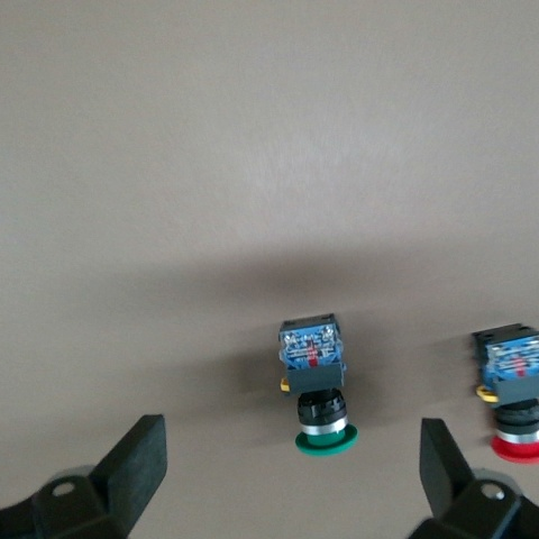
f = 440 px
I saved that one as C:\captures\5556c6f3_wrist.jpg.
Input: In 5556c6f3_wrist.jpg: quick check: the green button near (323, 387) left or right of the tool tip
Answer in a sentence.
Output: Aligning the TCP with the green button near (323, 387) requires a shift to the right.
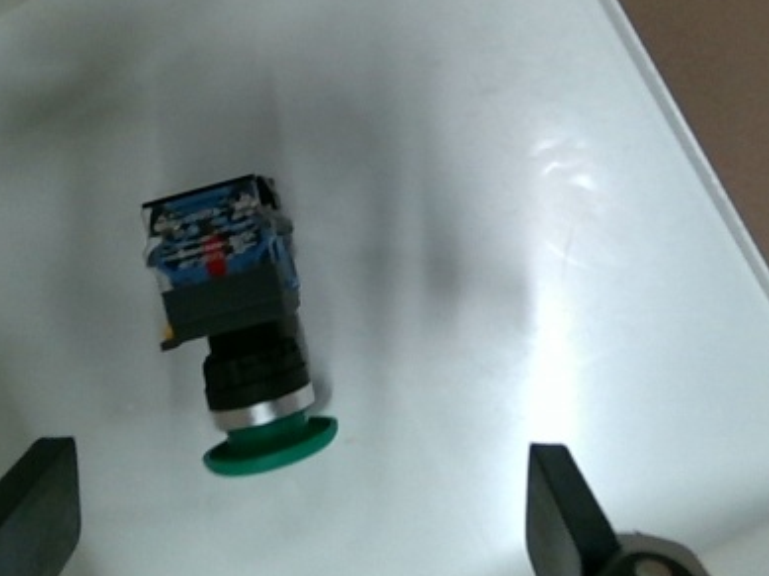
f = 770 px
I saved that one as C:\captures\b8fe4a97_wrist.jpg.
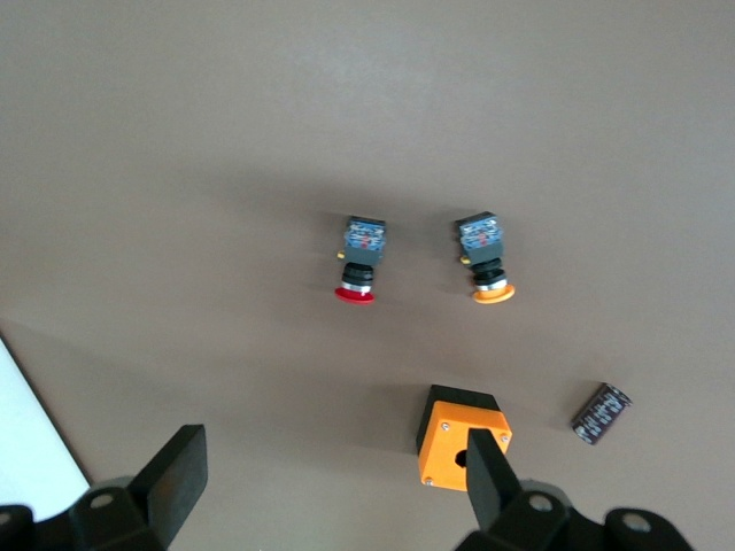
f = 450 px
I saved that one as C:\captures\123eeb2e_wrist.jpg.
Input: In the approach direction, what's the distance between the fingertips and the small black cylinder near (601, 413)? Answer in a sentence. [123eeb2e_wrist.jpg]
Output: The forward distance from the fingertips along the gripper's pointing direction to the small black cylinder near (601, 413) is 28.2 cm.
